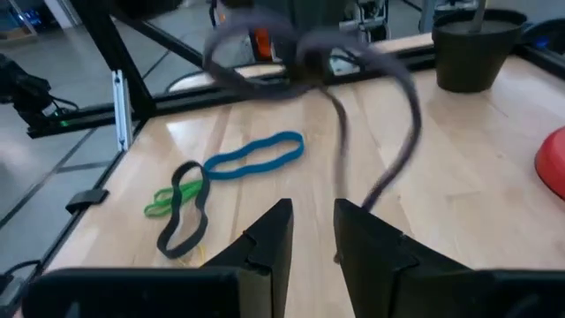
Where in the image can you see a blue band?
(256, 155)

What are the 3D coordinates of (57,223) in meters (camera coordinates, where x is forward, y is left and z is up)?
(1.676, 1.342, -0.372)

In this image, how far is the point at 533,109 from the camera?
0.385m

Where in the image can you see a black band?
(184, 220)

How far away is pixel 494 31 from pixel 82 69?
4234mm

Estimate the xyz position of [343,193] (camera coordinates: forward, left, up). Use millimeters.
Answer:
(334, -70, -39)

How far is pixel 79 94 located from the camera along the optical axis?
2.839 metres

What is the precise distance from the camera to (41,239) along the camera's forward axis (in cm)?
158.7

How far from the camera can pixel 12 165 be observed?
234.3cm

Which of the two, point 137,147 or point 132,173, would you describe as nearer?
point 132,173

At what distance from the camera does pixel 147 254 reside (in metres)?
0.318

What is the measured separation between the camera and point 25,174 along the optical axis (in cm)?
219.3

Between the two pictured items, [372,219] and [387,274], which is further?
[372,219]

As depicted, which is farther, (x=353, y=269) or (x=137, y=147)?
(x=137, y=147)

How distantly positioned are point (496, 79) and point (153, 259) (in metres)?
0.561

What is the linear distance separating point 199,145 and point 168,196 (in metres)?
0.116

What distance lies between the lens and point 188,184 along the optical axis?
1.290ft

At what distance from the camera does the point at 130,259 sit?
1.040 feet

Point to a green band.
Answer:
(163,203)

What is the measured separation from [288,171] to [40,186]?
2403 millimetres
